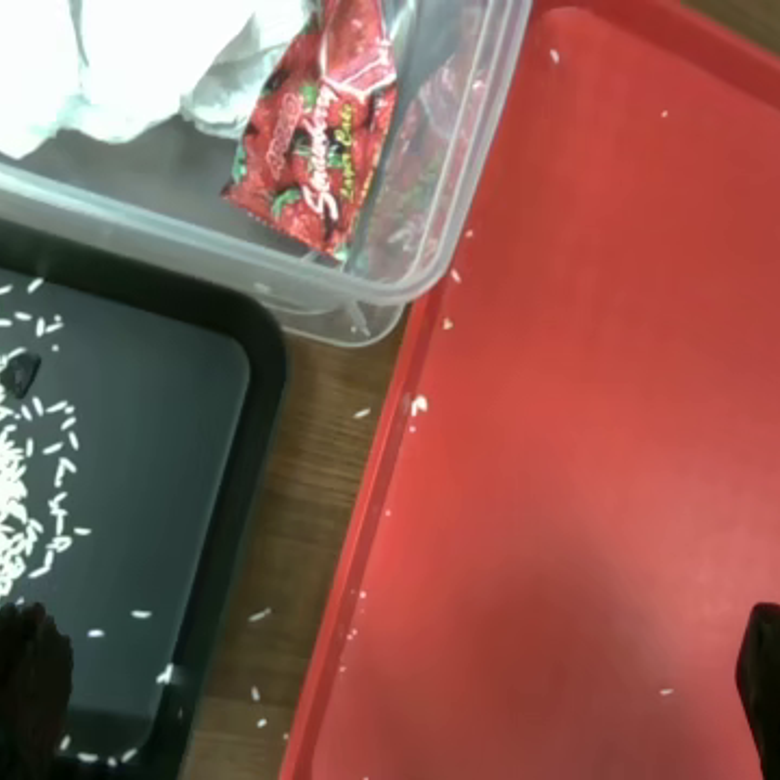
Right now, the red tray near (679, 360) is 278 millimetres from the gripper tips.
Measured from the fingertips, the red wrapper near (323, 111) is 230 millimetres away.
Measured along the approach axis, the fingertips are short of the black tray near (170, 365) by 173 millimetres.
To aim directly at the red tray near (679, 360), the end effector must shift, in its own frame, down.
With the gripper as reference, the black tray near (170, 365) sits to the left.
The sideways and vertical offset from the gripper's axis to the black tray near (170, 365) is 89 millimetres left and 36 millimetres down.
